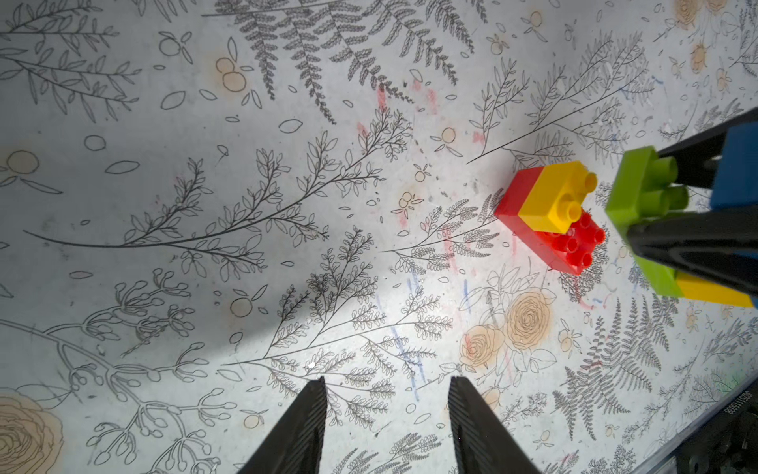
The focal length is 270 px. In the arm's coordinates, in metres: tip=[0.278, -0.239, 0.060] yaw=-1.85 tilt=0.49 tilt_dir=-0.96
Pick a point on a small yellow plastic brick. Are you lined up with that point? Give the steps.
Small yellow plastic brick: at (549, 202)
Spot straight below the gripper: (353, 330)
Offset right in the picture ≈ 0.092 m
Offset up in the picture ≈ 0.063 m
Picture right, in the arm's axes = (cos(yaw), sin(yaw)) = (cos(-1.85), sin(-1.85)) = (-0.276, -0.961)
Picture up, in the arm's axes = (-sin(yaw), cos(yaw)) = (0.961, -0.276)
Move = offset right * picture right + offset up * picture up = 0.092 * (-0.276, -0.961) + 0.063 * (0.961, -0.276) = (0.035, -0.106) m
New position = tip + move = (0.278, -0.239) + (0.035, -0.106) = (0.313, -0.345) m
Distance to move = sqrt(0.035^2 + (-0.106)^2) = 0.112 m
Lined up (within 0.02 m)? 0.112 >= 0.02, so no
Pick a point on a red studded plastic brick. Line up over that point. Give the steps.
Red studded plastic brick: at (571, 245)
Spot straight below the gripper: (353, 330)
Offset right in the picture ≈ 0.116 m
Offset up in the picture ≈ 0.042 m
Picture right, in the arm's axes = (cos(yaw), sin(yaw)) = (cos(-1.85), sin(-1.85)) = (-0.276, -0.961)
Picture up, in the arm's axes = (-sin(yaw), cos(yaw)) = (0.961, -0.276)
Move = offset right * picture right + offset up * picture up = 0.116 * (-0.276, -0.961) + 0.042 * (0.961, -0.276) = (0.008, -0.123) m
New position = tip + move = (0.278, -0.239) + (0.008, -0.123) = (0.286, -0.362) m
Distance to move = sqrt(0.008^2 + (-0.123)^2) = 0.123 m
Lined up to begin with (within 0.02 m)? 0.123 >= 0.02, so no
